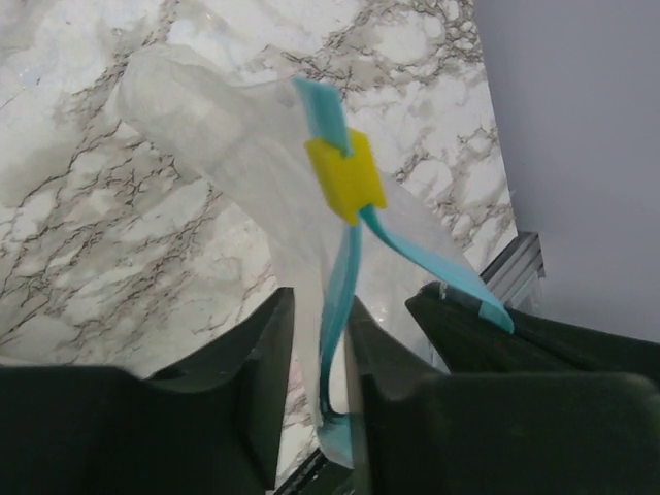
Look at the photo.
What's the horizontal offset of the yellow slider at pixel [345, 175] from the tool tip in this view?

Maybe 0.4 inches right.

